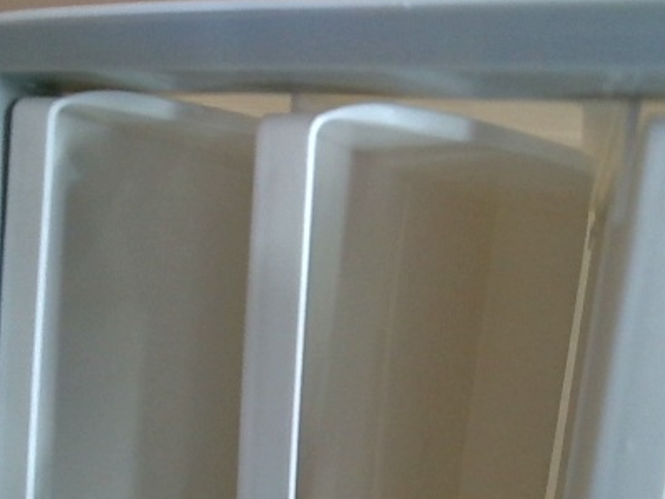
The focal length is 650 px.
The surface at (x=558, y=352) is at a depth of 0.218 m.
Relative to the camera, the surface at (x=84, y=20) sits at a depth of 0.138 m.
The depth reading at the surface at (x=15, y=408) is 0.149 m.
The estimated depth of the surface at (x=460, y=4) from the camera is 0.111 m.
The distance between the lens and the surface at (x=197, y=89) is 0.140 m.
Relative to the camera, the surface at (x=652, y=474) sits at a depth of 0.098 m.
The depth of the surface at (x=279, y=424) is 0.125 m.
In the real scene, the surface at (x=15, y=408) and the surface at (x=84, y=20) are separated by 0.090 m, point to point.
